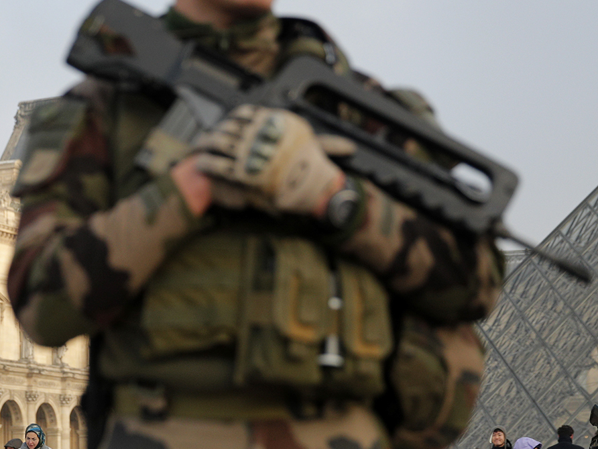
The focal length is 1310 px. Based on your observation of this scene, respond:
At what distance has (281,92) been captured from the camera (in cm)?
223

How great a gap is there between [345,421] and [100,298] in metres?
0.46

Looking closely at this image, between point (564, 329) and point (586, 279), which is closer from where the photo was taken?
point (586, 279)

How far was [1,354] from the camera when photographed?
7081 centimetres

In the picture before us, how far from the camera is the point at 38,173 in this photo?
2226 mm

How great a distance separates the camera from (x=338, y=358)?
2.06 meters

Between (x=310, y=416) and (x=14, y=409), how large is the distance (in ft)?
226

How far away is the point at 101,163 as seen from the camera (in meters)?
2.29

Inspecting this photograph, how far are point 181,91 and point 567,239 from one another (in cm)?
4771

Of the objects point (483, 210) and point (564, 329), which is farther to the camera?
point (564, 329)

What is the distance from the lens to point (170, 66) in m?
2.22

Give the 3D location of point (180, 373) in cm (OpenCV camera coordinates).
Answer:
(-19, 24, 209)

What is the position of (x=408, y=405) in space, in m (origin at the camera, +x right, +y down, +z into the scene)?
(0.19, 0.31, 2.24)

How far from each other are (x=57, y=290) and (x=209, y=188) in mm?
302

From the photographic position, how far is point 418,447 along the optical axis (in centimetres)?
234

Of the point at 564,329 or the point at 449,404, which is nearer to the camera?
the point at 449,404

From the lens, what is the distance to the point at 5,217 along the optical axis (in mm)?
73294

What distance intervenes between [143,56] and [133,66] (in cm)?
3

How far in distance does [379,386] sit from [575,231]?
48.1 m

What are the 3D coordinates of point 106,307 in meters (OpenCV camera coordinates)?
(-0.31, 0.13, 2.08)

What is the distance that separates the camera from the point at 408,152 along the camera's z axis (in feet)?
7.71
